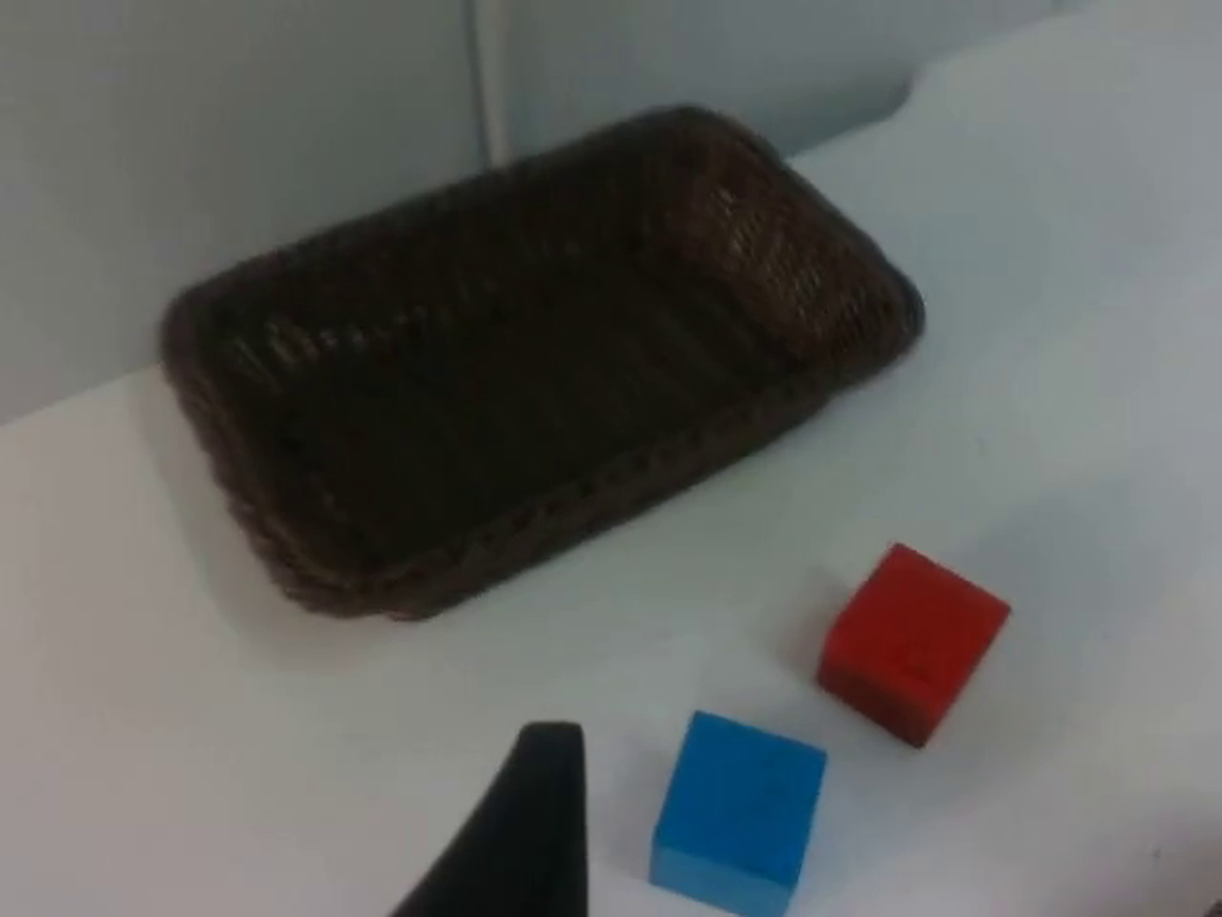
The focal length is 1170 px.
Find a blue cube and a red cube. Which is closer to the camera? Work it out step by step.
Blue cube: pixel (732, 835), depth ≈ 38.4 cm
Red cube: pixel (913, 631), depth ≈ 43.0 cm
Depths: 38.4 < 43.0
Closer to the camera: blue cube
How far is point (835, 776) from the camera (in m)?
0.447
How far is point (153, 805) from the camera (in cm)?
44.3
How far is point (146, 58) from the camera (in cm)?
46.0
